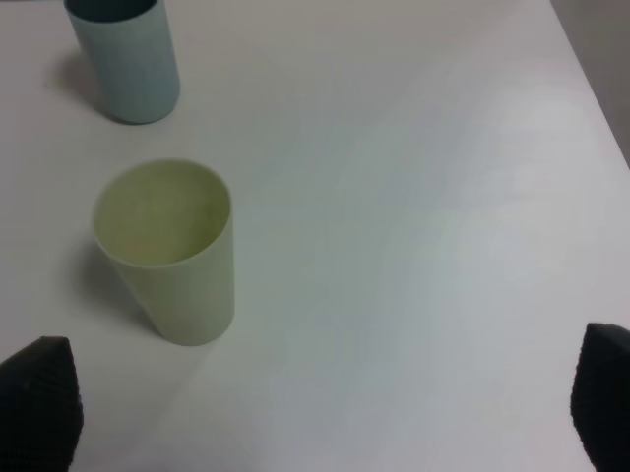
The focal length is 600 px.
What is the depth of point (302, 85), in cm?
55.6
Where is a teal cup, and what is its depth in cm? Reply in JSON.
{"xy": [123, 34], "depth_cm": 42.9}
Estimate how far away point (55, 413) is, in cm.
10.8
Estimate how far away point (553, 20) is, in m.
0.639
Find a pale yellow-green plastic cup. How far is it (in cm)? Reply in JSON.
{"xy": [162, 215], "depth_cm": 36.7}
